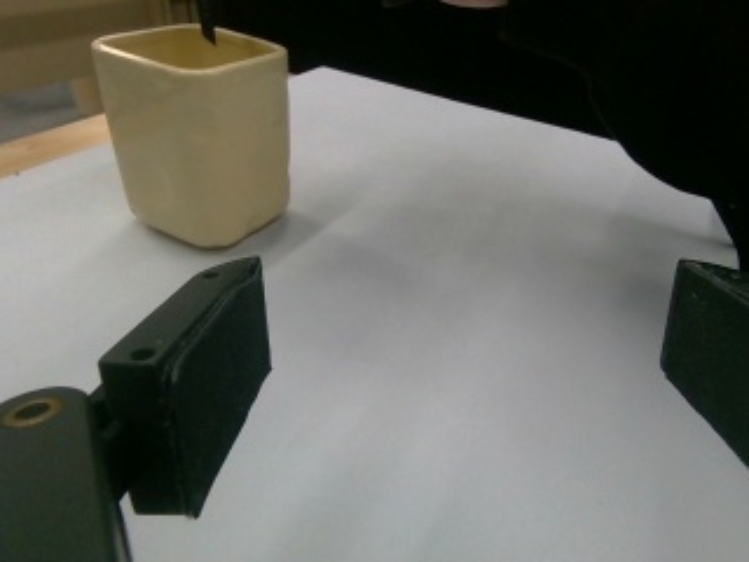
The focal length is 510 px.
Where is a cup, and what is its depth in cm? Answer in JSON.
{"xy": [193, 92], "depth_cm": 25.3}
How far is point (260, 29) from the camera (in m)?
1.271
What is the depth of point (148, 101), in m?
0.264
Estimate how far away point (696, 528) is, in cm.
20.9
